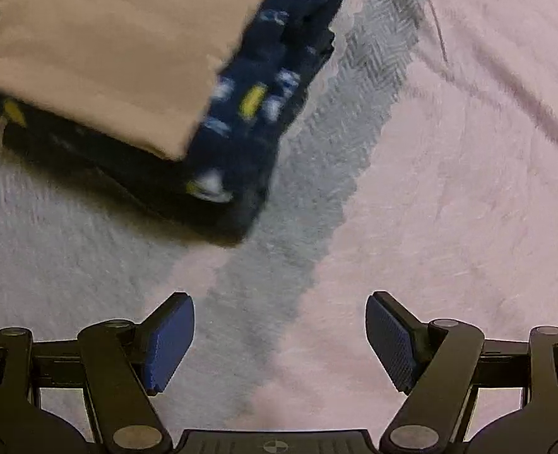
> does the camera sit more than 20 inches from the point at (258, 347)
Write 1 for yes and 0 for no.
0
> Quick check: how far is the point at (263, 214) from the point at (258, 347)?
It comes to 4.2 inches.
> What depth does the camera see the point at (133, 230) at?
It's about 14.9 inches away.
